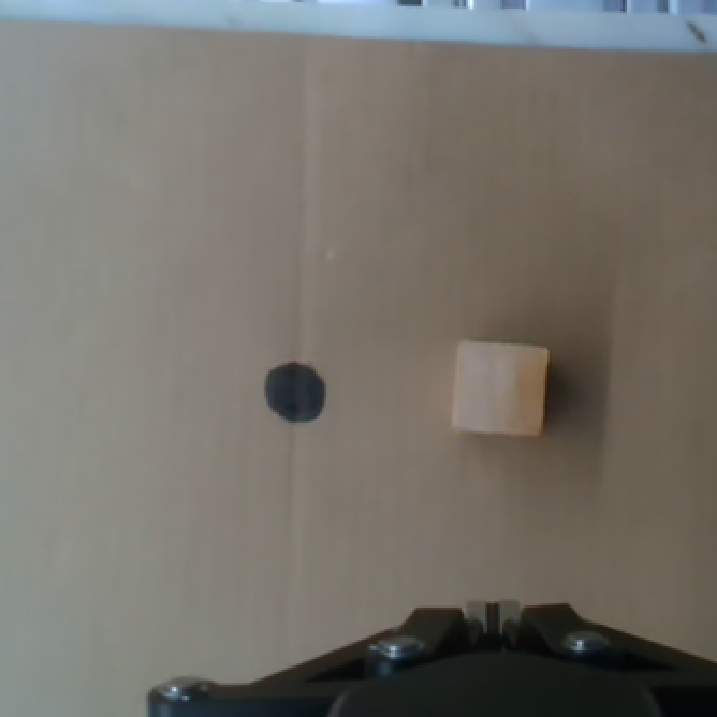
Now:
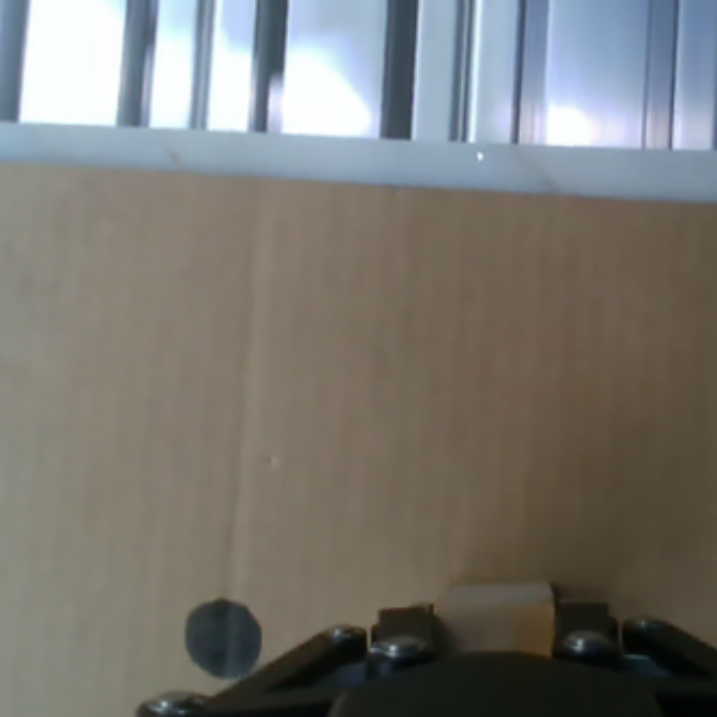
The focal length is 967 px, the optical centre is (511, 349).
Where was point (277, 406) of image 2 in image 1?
[328, 213]
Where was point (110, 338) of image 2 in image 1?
[191, 162]
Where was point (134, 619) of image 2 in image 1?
[223, 380]
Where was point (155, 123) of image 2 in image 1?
out of view
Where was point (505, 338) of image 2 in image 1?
[504, 157]
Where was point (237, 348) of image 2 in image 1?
[293, 169]
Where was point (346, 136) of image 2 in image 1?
[370, 3]
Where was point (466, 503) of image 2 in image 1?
[480, 284]
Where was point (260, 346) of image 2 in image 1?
[312, 167]
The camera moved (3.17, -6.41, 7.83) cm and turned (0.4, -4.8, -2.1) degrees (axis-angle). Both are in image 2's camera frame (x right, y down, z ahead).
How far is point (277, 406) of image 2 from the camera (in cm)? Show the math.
In image 1: (328, 213)
Lens distortion: small
Corrected for the turn = (328, 213) rotated by (-0.4, 4.8, 2.1) degrees = (416, 216)
Disparity in y = 216 − 406 = -190 px
Pixels from centre = 216 − 349 = -133 px
Depth = (focal length × move down − pixels from centre × move ahead) / disparity = (967 × (-6.41) − (-133) × 7.83) / (-190) = (-6198.47 − (-1041.39)) / (-190) = -5157.08 / (-190) = 27.1 cm
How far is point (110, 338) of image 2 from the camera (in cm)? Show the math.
In image 1: (191, 162)
Lens distortion: small
Corrected for the turn = (191, 162) rotated by (-0.4, 4.8, 2.1) degrees = (286, 163)
Disparity in x = 286 − 110 = 176 px
Pixels from centre = 286 − 511 = -225 px
Depth = (focal length × move right − pixels from centre × move ahead) / disparity = (967 × 3.17 − (-225) × 7.83) / 176 = (3065.39 − (-1761.75)) / 176 = 4827.14 / 176 = 27.4 cm
